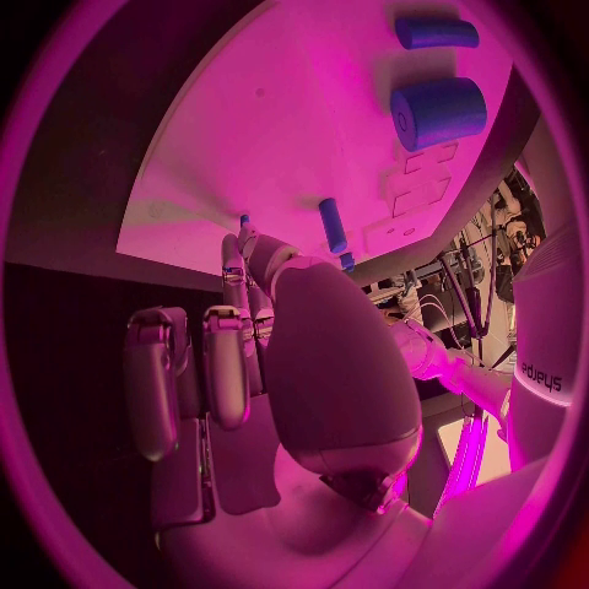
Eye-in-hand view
Q: So is point <236, 199> further from the camera than 9 cm, would you say? (Y/N)
A: Y.
Q: In terms of distance to the camera, which is greater: point <258, 220> or point <356, 149>?
A: point <258, 220>
Q: Estimate how far from the lens point <369, 136> is. Use cm. Digits only.
A: 9.3
Q: If I'm looking through this camera, how far away is point <210, 234> in cm? Digits only.
A: 16.3
Q: How far does point <258, 220> sit from point <210, 234> in cm? Digits only.
A: 5.4
Q: I want the one farther from the camera, point <394, 257> or point <285, 130>.
A: point <394, 257>
